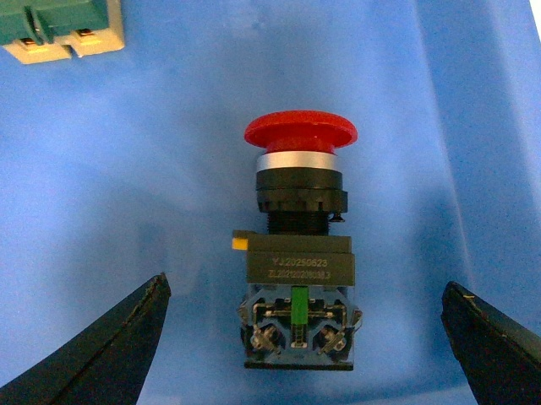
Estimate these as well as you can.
Looking from the camera, where would a wedge on the small push-button switch at (300, 212) stop it from drifting sideways into the green-and-cream oblong switch at (63, 29), right or left?
Answer: Left
If a vertical line is drawn on the image halfway between the small push-button switch at (300, 212) and the green-and-cream oblong switch at (63, 29), is the green-and-cream oblong switch at (63, 29) to its left or right?
Answer: Left
